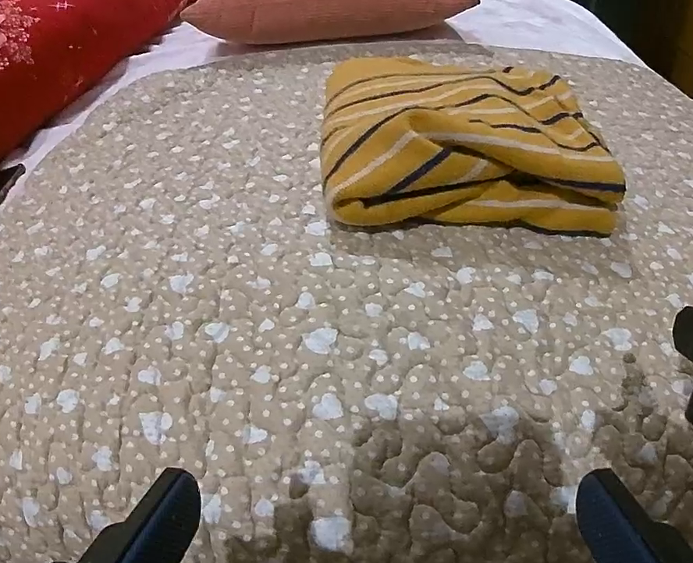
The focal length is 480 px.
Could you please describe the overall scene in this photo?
The photo looks down at a bed covered with a beige quilt that has a pattern of white hearts and dots. A yellow striped cloth lies on the quilt, with a pinkish-orange pillow behind it and a shiny red fabric item at the upper left. Dark gripper fingertips are visible along the bottom edge.
Does the surface at column 209, row 483 fall at a range of less than 10 centimeters from the camera? (Y/N)
N
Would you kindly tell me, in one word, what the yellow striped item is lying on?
Quilt
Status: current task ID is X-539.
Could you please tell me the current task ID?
X-539
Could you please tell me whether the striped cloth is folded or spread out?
The striped cloth is folded into a loose bundle.
Judge whether the surface at column 29, row 355 lies more than 40 centimeters away from the camera. (Y/N)
N
What distance is the beige dotted quilt at column 236, row 357 from the camera at in centimeters?
23.9
